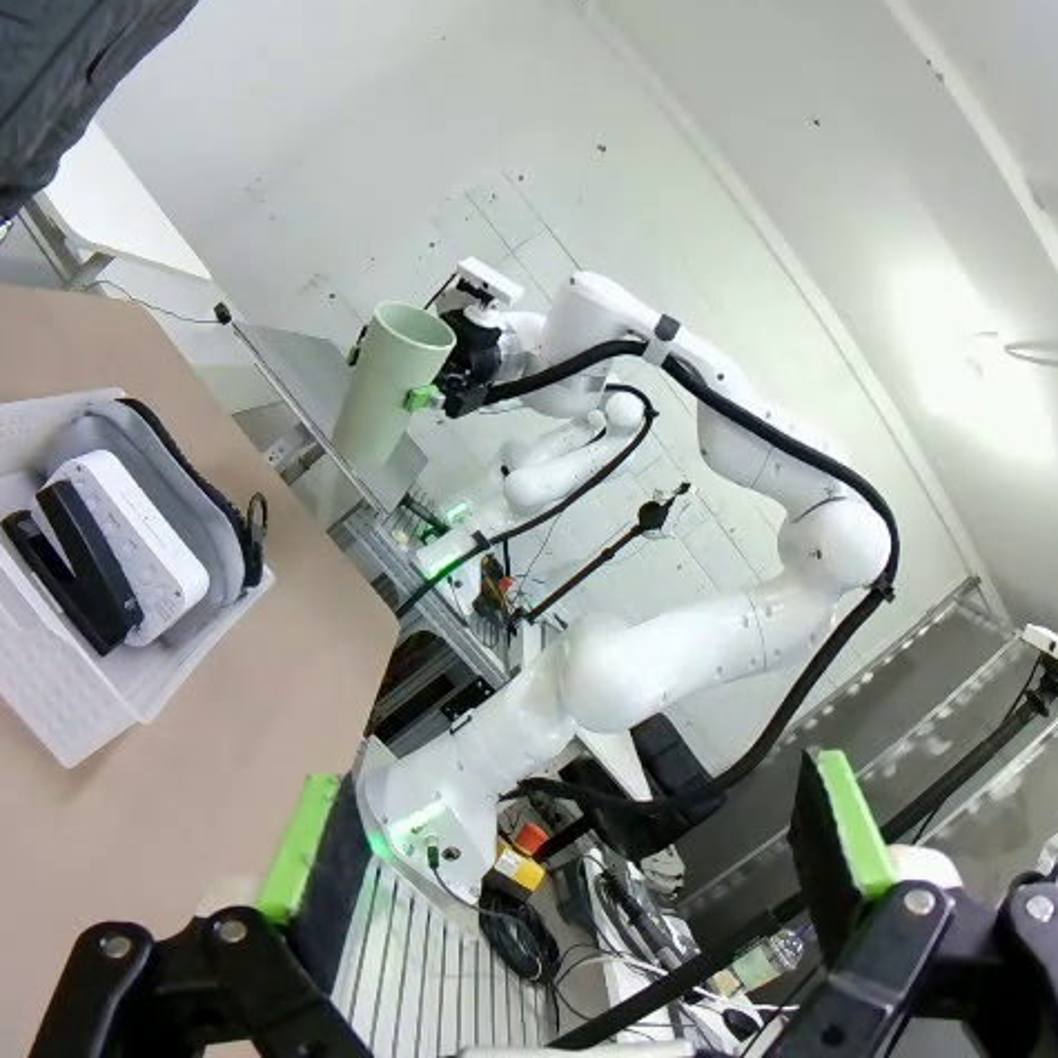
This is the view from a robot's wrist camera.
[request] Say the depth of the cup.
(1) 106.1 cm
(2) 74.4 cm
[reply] 2
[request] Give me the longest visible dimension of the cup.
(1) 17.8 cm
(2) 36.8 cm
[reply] 1
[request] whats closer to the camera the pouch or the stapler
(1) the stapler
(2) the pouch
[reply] 1
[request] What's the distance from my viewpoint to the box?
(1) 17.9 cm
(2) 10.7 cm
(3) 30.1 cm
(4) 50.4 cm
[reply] 4
